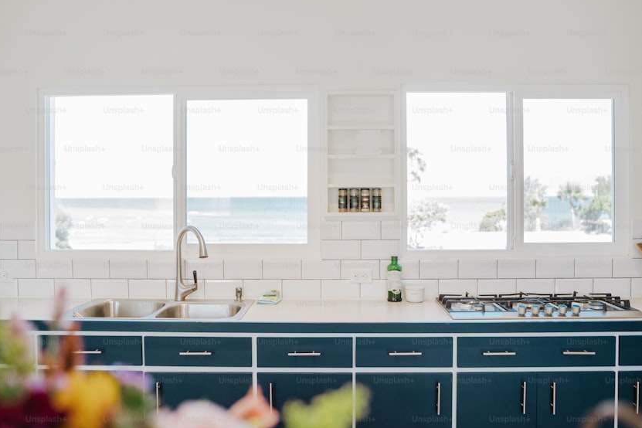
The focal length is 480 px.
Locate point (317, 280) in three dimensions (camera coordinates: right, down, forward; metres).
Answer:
(-0.02, 0.41, 2.96)

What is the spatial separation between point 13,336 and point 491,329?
2.21 meters

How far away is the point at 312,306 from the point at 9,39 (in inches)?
101

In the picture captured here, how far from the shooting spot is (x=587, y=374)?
2405mm

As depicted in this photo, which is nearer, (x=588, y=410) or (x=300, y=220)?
(x=588, y=410)

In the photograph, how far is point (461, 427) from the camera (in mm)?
2399

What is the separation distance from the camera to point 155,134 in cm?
305

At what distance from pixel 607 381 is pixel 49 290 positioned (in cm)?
323

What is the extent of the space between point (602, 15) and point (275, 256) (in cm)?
253

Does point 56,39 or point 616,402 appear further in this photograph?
point 56,39

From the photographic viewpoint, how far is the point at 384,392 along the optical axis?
2.40 metres

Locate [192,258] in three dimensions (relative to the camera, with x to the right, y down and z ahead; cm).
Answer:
(-80, 28, 298)

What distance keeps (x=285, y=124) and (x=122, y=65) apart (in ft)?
3.58

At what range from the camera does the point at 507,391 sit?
240 centimetres

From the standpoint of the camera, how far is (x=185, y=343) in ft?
7.90

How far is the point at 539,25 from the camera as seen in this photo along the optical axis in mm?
2933

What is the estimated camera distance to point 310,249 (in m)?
3.00

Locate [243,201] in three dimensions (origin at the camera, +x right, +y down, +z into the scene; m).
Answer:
(-0.50, -0.08, 3.04)

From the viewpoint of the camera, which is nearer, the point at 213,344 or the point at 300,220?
the point at 213,344

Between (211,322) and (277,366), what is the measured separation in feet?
1.31

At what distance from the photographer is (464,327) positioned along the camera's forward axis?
239cm
